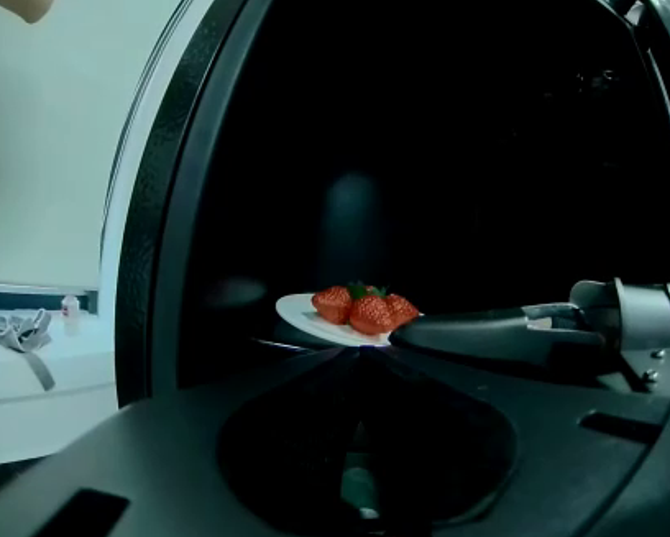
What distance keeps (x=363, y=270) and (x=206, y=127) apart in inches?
12.88

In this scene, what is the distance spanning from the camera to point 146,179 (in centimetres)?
8.4

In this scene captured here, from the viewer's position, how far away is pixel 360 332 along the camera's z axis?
16.8cm

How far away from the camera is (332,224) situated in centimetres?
38.4

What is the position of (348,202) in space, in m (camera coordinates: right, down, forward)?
(0.021, -0.104, 0.382)

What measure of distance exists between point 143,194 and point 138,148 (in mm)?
683

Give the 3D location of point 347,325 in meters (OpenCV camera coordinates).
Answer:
(0.008, 0.040, 0.174)

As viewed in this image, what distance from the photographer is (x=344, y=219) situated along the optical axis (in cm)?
38.3

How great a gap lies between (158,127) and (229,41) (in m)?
0.049

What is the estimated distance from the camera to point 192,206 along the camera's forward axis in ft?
0.282

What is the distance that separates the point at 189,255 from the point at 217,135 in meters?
0.047

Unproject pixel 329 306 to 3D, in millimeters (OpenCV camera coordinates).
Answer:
(-4, 26, 174)

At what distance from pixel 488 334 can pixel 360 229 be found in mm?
294

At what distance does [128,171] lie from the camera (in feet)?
1.656

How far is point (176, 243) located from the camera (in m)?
0.087

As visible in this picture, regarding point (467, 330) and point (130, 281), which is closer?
point (130, 281)

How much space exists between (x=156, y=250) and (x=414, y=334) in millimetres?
123

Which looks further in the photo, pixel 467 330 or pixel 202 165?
pixel 467 330

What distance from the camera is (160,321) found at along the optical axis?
0.089 meters

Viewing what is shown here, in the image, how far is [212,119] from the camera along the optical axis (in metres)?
0.083
